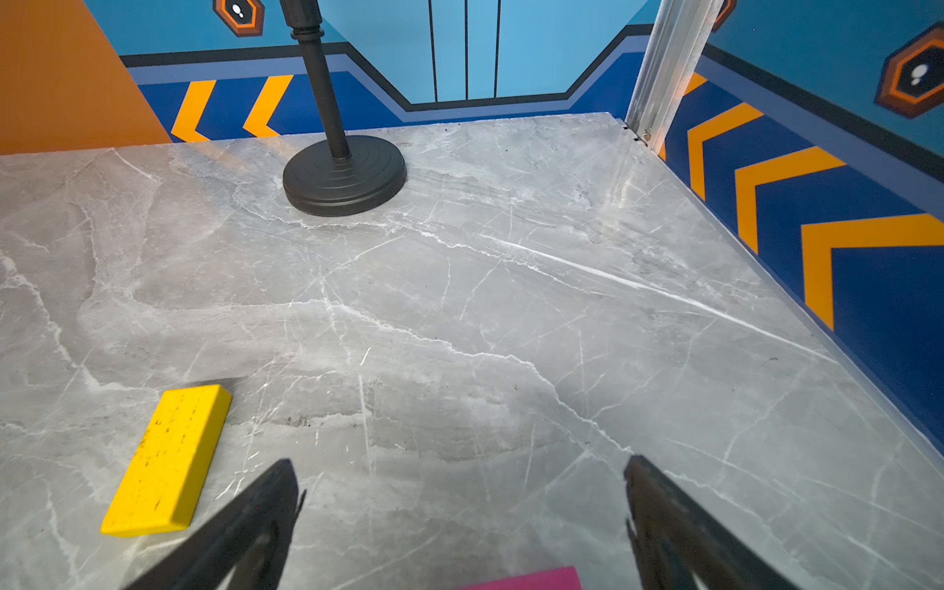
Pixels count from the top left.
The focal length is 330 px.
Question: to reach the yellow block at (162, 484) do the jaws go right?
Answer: nope

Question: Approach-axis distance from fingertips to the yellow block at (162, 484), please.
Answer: 0.033 meters

